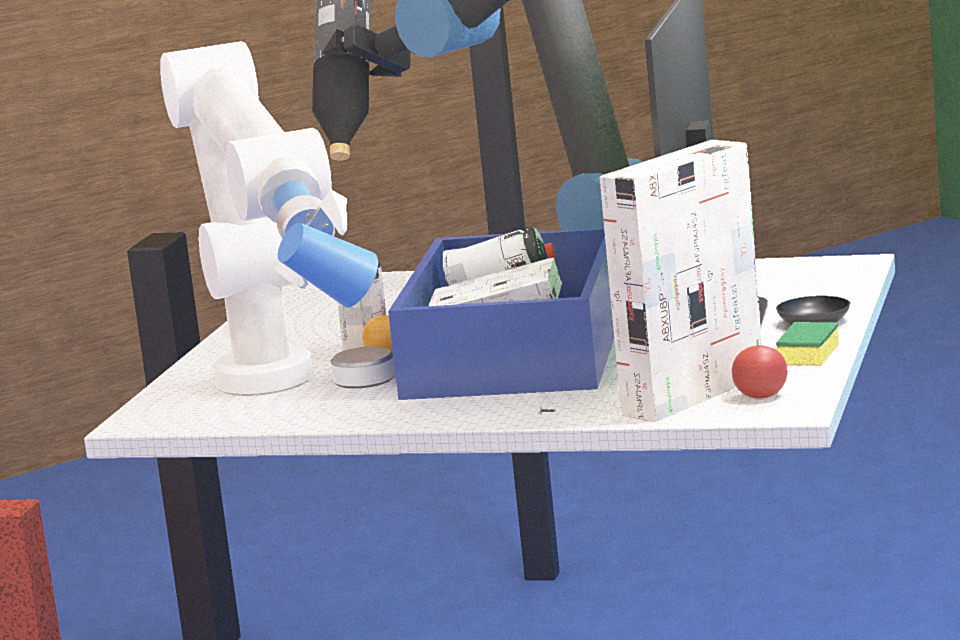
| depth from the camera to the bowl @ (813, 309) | 3.4m. |
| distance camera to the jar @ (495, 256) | 3.4m. |
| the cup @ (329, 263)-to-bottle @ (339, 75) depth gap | 1.0m. |
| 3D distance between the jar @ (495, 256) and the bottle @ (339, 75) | 0.6m. |
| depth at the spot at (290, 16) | 6.1m. |
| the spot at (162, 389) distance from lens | 3.4m. |
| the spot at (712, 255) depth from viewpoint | 3.1m. |
